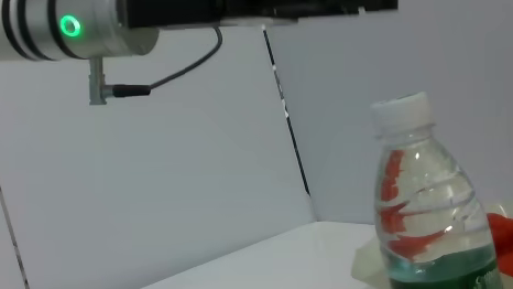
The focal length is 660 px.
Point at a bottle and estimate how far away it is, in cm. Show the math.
Position in the image: (440, 277)
Endpoints: (384, 264), (493, 239)
Size in pixels = sqrt((493 - 384)**2 + (264 - 239)**2) = 112 px
Real size ~ 5.8 cm
Distance = focal length * real size / size in pixels = 660 * 5.8 / 112 = 34.2 cm
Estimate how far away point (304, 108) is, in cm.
90.6
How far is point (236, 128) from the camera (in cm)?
91.2
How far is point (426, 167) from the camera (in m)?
0.358
